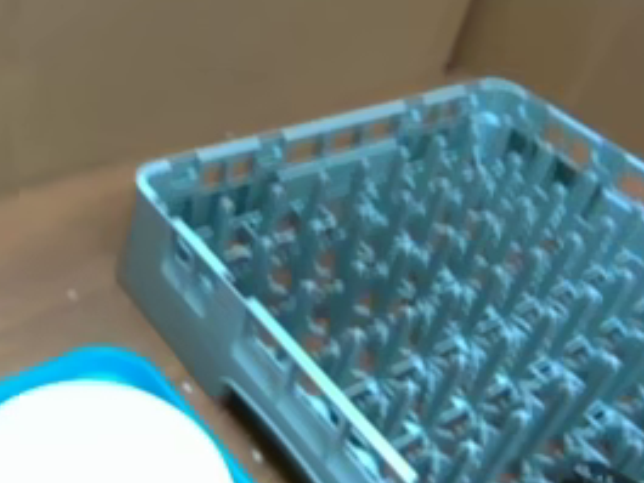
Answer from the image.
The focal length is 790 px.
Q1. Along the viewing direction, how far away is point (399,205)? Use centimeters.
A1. 80.3

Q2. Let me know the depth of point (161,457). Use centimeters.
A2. 54.4

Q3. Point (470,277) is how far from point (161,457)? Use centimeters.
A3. 36.1

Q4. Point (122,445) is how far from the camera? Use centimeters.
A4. 54.3

